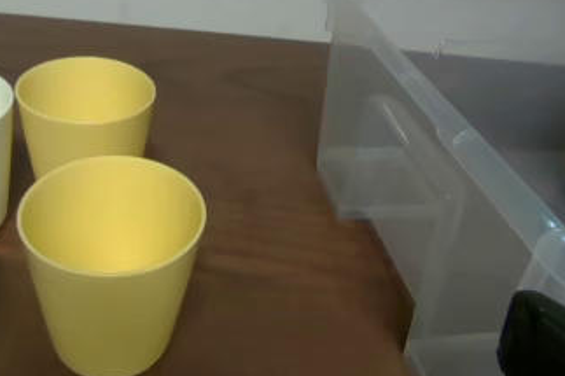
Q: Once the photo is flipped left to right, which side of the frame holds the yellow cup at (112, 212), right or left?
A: Right
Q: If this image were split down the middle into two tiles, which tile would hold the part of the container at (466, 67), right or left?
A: Right
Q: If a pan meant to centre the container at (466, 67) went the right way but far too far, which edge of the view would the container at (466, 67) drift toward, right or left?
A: Left
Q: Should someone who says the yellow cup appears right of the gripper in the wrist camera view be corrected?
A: Yes
